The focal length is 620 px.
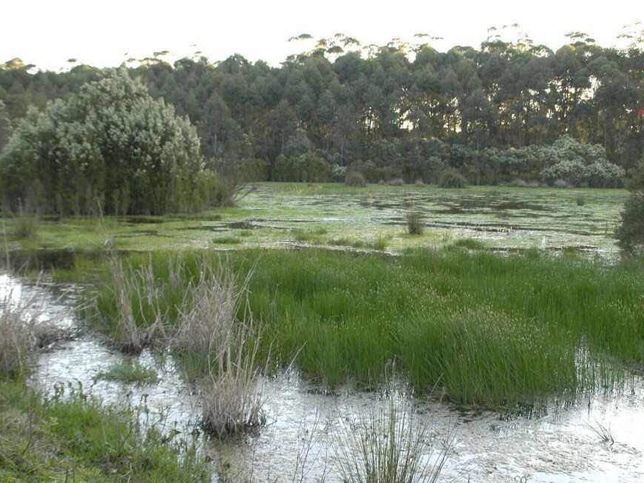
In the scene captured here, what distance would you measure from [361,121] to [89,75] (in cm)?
2544

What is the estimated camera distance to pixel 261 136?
58.2m

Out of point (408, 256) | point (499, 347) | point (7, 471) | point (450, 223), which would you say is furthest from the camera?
point (450, 223)

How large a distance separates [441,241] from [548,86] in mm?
48054

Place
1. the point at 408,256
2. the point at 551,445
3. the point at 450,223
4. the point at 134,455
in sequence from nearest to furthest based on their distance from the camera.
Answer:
the point at 134,455 < the point at 551,445 < the point at 408,256 < the point at 450,223

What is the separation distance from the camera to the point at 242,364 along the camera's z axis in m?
5.02

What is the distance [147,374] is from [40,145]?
12.2m

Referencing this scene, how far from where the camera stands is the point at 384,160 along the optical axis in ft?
161

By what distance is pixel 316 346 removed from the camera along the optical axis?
5.12 meters

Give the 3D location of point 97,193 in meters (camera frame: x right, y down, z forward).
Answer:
(-5.33, -1.14, 14.70)

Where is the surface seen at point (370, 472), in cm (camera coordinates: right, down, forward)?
(23, 109, 296)

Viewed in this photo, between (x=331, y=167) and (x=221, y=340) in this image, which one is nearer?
(x=221, y=340)

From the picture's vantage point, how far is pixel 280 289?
6.95 metres

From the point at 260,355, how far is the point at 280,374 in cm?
29

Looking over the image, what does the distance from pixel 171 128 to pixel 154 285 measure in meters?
10.1

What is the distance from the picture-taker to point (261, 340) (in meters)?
5.43

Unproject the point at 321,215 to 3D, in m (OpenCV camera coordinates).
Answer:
(-0.01, -0.69, 16.63)

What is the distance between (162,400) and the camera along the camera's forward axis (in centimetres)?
444

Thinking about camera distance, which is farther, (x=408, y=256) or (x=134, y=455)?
(x=408, y=256)

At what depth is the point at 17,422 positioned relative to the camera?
3.17 metres

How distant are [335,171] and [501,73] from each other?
885 inches

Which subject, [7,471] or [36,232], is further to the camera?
[36,232]

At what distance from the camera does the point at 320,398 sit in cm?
459
